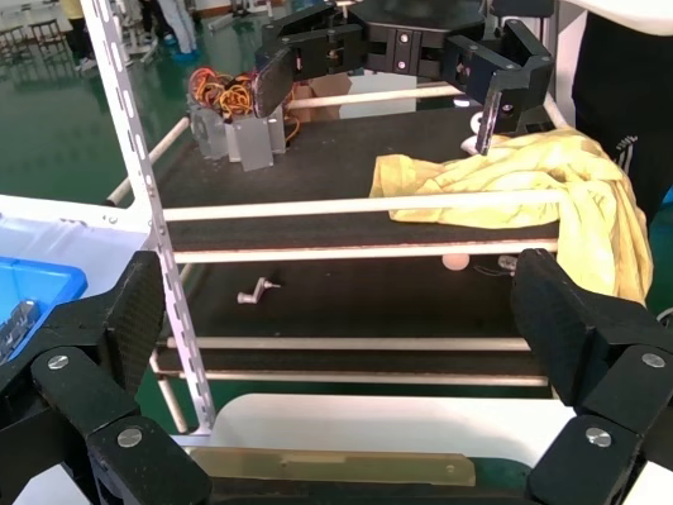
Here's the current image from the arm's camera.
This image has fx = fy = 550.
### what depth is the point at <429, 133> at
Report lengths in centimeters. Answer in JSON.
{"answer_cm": 156.3}

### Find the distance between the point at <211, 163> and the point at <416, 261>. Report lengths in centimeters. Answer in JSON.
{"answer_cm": 69.7}

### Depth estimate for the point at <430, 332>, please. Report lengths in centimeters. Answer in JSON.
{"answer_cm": 148.1}

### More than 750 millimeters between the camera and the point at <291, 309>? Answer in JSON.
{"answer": true}

